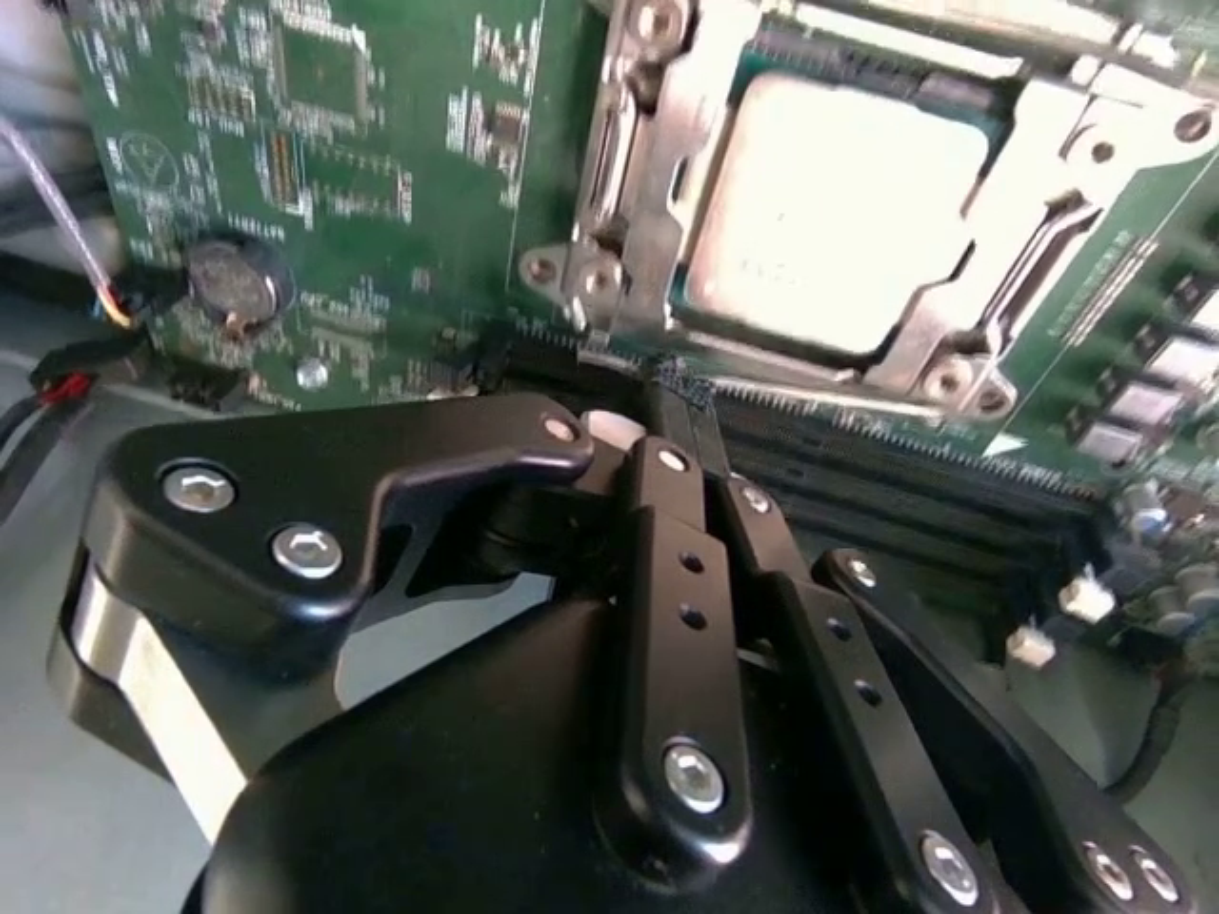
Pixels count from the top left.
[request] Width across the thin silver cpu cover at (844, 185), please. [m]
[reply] 0.042 meters
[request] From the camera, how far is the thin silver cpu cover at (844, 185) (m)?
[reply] 0.121 meters
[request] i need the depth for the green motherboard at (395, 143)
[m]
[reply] 0.140 meters
